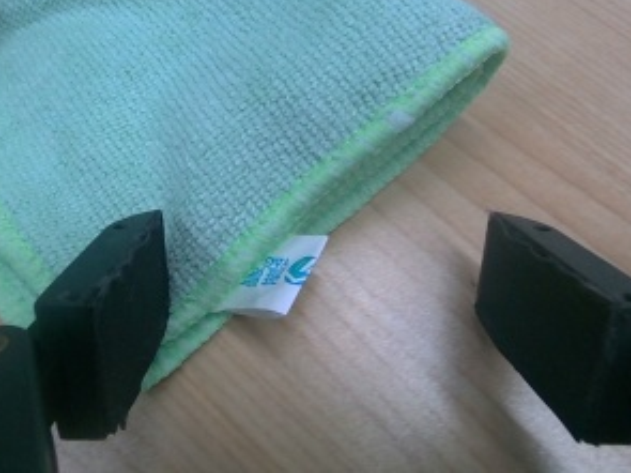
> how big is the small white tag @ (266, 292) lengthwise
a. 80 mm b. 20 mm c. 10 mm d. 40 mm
b
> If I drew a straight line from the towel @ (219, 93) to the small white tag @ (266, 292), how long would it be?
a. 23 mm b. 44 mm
b
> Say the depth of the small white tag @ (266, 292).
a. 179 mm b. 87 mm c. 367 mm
b
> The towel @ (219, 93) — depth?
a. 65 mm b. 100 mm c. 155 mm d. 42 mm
b
